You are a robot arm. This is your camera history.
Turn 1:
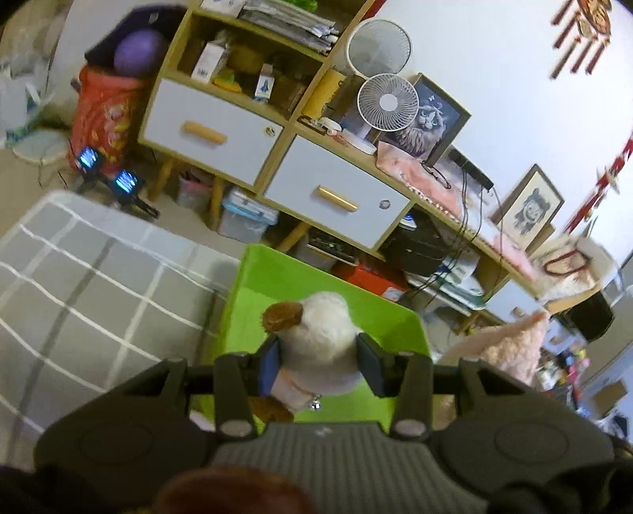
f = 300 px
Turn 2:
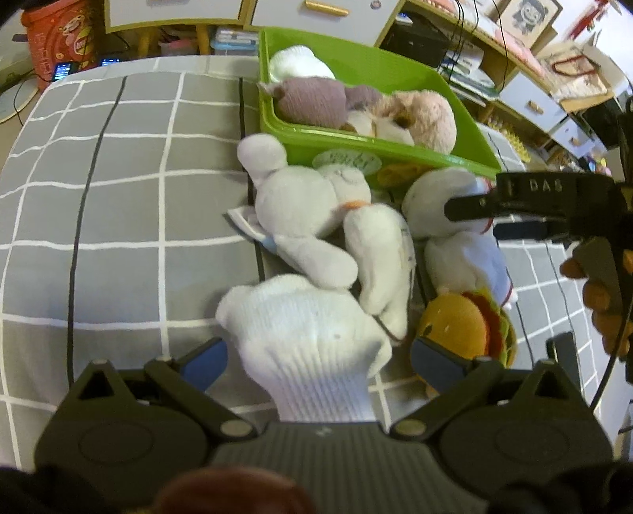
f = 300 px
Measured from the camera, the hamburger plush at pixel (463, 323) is 0.172 m away.
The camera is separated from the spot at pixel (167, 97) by 0.236 m.
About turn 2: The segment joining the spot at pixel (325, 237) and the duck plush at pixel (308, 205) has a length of 0.024 m.
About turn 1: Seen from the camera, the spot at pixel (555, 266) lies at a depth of 1.112 m.
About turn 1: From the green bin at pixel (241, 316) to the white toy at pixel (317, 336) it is 0.216 m.
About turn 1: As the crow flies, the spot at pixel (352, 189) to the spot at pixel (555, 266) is 1.123 m.
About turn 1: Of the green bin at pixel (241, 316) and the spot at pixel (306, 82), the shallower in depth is the green bin at pixel (241, 316).
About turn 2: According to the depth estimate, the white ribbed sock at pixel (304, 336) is 0.137 m from the camera.
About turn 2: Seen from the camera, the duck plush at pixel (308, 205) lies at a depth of 0.191 m.
